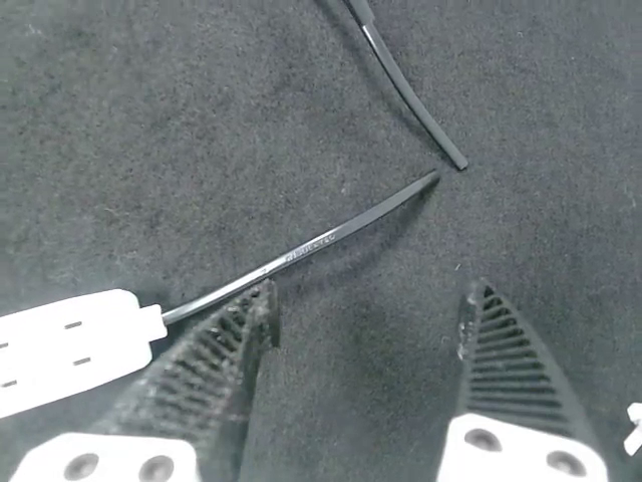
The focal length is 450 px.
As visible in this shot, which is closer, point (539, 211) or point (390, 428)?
point (390, 428)

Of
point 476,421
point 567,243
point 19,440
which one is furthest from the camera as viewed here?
point 567,243

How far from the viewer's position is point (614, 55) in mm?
215

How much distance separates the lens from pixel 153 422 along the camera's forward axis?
0.082m

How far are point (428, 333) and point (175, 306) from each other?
9.7 cm

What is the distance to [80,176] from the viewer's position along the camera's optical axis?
174 mm

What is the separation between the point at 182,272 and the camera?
0.171 meters

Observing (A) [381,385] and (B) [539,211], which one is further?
(B) [539,211]

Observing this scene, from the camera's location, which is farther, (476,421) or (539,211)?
(539,211)

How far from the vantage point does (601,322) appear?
188 millimetres

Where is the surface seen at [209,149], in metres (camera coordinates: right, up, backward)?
(-0.042, 0.034, -0.182)

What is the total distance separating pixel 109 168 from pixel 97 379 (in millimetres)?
79

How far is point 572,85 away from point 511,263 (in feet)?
0.296

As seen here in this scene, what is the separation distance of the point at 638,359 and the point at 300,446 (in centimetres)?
14.2

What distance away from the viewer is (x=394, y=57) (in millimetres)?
200

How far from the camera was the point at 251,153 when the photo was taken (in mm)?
184

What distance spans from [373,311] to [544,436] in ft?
0.335

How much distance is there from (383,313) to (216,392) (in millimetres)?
98

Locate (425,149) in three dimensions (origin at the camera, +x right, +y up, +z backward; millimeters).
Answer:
(47, 36, -194)

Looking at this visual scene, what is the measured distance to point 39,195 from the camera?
0.171m

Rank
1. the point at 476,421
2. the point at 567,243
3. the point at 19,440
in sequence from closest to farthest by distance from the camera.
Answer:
the point at 476,421
the point at 19,440
the point at 567,243

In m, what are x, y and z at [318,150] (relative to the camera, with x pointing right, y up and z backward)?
(0.001, 0.035, -0.188)

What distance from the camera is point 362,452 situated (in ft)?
0.545
